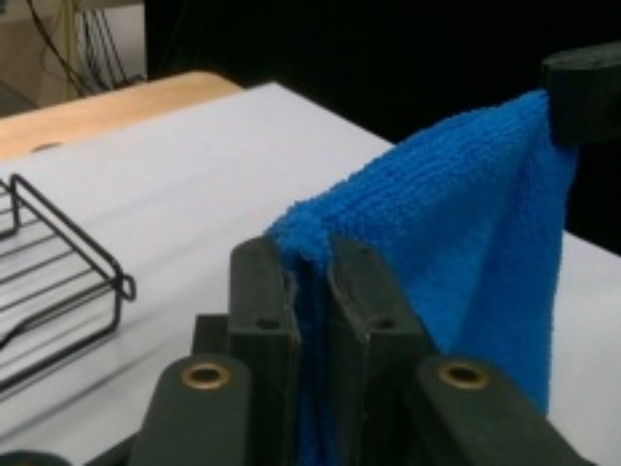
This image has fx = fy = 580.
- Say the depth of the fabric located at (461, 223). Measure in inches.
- The estimated depth of the fabric located at (461, 223) from the camera is 6.1 in.
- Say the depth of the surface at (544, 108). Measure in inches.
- The estimated depth of the surface at (544, 108) from the camera is 7.2 in.
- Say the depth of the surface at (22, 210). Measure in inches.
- The estimated depth of the surface at (22, 210) from the camera is 14.7 in.
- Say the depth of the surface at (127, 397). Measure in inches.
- The estimated depth of the surface at (127, 397) from the camera is 10.9 in.
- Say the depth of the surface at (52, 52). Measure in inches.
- The estimated depth of the surface at (52, 52) from the camera is 59.5 in.
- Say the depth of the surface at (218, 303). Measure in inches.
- The estimated depth of the surface at (218, 303) from the camera is 13.5 in.
